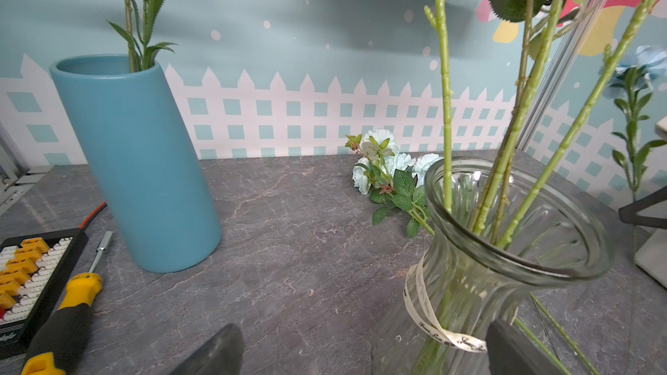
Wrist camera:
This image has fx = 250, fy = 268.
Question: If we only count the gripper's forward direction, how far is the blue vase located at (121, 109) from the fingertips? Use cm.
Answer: 15.4 cm

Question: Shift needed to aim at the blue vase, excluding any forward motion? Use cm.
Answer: Left by 20.1 cm; up by 5.3 cm

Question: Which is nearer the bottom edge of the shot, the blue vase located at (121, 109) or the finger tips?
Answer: The finger tips

